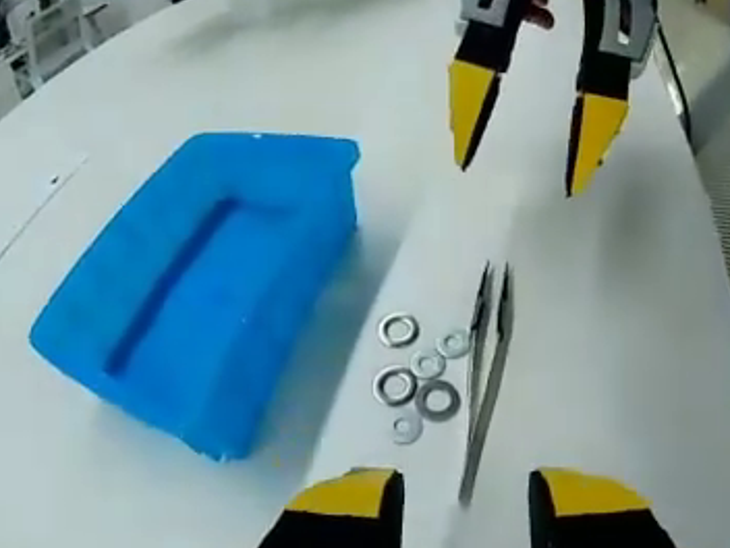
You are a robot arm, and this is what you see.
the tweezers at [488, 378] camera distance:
18.4 centimeters.
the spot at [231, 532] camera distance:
15.2 centimeters.
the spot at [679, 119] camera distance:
32.2 centimeters.
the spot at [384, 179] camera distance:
29.0 centimeters.
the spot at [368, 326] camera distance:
21.2 centimeters.
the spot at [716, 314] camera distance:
18.1 centimeters.
